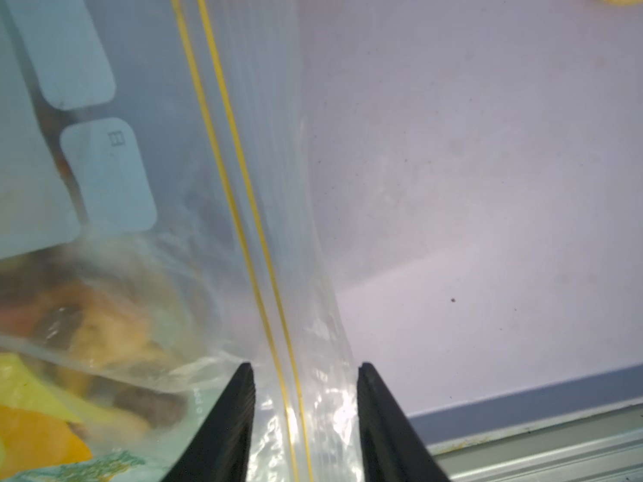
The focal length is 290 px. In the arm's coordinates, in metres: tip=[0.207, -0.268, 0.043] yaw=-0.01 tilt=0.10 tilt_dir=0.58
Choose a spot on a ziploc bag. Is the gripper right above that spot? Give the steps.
Ziploc bag: pixel (23, 89)
Where the gripper would land: (293, 306)
Gap right in the picture ≈ -0.077 m
Gap up in the picture ≈ 0.082 m
Picture right, in the arm's axes = (cos(yaw), sin(yaw)) = (cos(-0.01), sin(-0.01)) = (1.000, -0.010)
Picture up, in the arm's axes = (-sin(yaw), cos(yaw)) = (0.010, 1.000)
Move = gap right × picture right + gap up × picture up = -0.077 × (1.000, -0.010) + 0.082 × (0.010, 1.000) = (-0.076, 0.083) m
Target = tip + move = (0.207, -0.268) + (-0.076, 0.083) = (0.131, -0.185) m
Length of the move = √((-0.076)² + 0.083²) = 0.113 m
Lined up (within 0.02 m)? 0.113 ≥ 0.02, so no
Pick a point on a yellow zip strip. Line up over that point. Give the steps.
Yellow zip strip: pixel (270, 341)
Where the gripper would land: (293, 306)
Gap right in the picture ≈ -0.010 m
Gap up in the picture ≈ -0.010 m
Picture right, in the arm's axes = (cos(yaw), sin(yaw)) = (cos(-0.01), sin(-0.01)) = (1.000, -0.010)
Picture up, in the arm's axes = (-sin(yaw), cos(yaw)) = (0.010, 1.000)
Move = gap right × picture right + gap up × picture up = -0.010 × (1.000, -0.010) + (-0.010) × (0.010, 1.000) = (-0.010, -0.010) m
Target = tip + move = (0.207, -0.268) + (-0.010, -0.010) = (0.197, -0.278) m
Length of the move = √((-0.010)² + (-0.010)²) = 0.014 m
Lined up already (within 0.02 m)? 0.014 < 0.02, so yes
